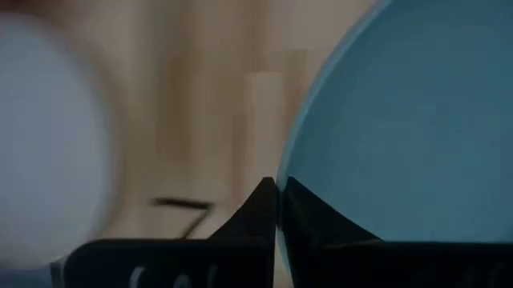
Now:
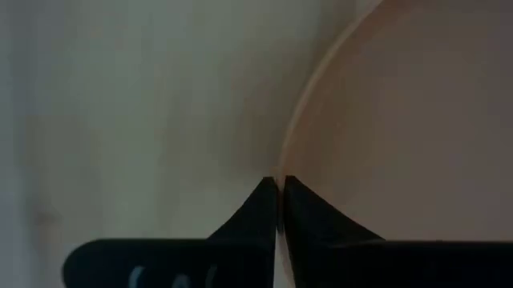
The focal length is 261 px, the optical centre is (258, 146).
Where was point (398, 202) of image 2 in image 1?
out of view
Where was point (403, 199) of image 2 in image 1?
out of view
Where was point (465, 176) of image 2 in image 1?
out of view
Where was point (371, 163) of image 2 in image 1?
out of view
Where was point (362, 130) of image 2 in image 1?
out of view
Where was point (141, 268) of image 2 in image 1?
on the gripper
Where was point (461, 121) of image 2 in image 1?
out of view
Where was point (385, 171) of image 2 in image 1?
out of view
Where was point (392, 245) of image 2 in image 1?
on the gripper
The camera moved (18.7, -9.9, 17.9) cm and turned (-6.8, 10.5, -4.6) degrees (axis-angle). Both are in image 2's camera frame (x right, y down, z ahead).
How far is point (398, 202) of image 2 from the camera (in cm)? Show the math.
Same point in image 1: out of view, so can't triangulate
Estimated depth ≈ 13.2 cm
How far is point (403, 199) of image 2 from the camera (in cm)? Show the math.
Same point in image 1: out of view, so can't triangulate
Estimated depth ≈ 13.2 cm
